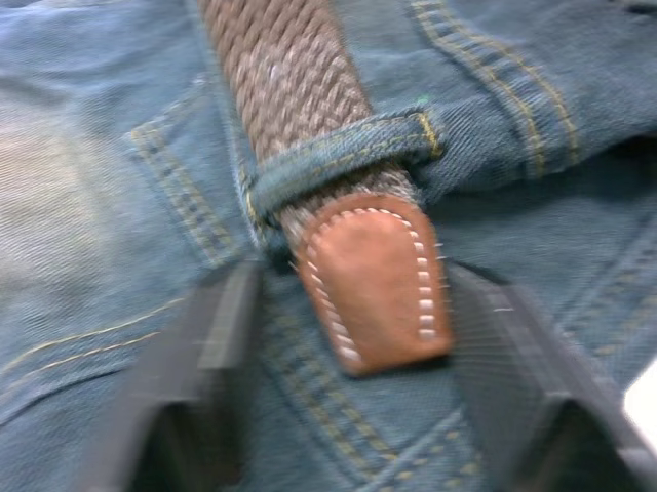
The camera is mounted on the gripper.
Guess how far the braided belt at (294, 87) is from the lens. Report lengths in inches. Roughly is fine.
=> about 4 inches
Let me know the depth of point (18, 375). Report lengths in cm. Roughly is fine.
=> about 10 centimetres
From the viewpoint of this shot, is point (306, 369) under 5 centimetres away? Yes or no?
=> no
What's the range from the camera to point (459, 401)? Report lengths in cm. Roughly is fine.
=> about 9 centimetres
